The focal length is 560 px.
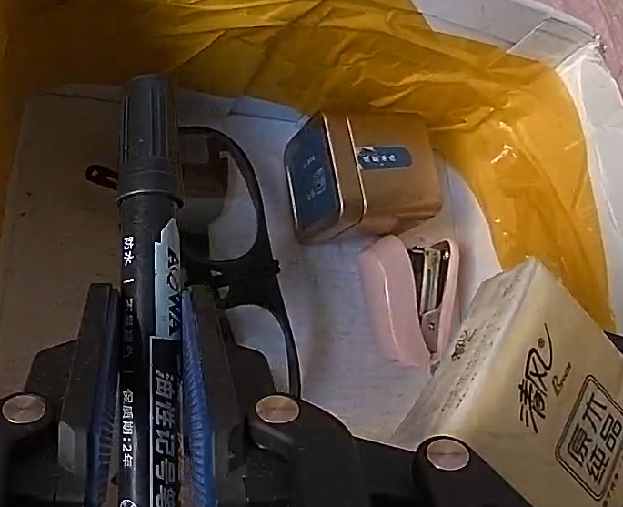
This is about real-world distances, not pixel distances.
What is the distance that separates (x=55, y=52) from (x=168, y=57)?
44 millimetres

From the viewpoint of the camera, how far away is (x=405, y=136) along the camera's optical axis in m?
0.234

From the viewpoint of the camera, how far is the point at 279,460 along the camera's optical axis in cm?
8.0

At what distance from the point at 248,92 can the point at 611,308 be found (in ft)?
0.586

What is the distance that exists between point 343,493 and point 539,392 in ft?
0.207

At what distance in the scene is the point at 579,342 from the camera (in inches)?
4.88

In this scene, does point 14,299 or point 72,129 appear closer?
point 14,299

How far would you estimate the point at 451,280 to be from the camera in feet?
0.836

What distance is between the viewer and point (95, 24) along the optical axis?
0.172 meters

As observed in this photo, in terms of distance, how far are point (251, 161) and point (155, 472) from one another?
0.165 meters

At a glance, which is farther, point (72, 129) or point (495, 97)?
point (495, 97)

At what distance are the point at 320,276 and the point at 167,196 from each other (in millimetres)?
137

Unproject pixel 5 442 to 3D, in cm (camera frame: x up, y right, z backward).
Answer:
(-2.9, -4.1, -6.7)

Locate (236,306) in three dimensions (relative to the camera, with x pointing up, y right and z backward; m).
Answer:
(-0.020, -0.029, -0.216)

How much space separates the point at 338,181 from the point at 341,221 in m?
0.015

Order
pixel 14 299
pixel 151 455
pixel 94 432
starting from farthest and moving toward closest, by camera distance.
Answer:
pixel 14 299 → pixel 151 455 → pixel 94 432

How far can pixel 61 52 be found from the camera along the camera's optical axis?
185 millimetres

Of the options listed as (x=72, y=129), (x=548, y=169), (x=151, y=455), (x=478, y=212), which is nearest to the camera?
(x=151, y=455)

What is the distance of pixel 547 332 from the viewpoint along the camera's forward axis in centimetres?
12.0

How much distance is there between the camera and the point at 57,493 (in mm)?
67

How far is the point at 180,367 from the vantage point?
113 millimetres

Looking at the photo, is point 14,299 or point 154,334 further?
point 14,299

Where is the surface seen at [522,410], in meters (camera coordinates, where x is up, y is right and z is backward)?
(-0.034, 0.046, -0.110)
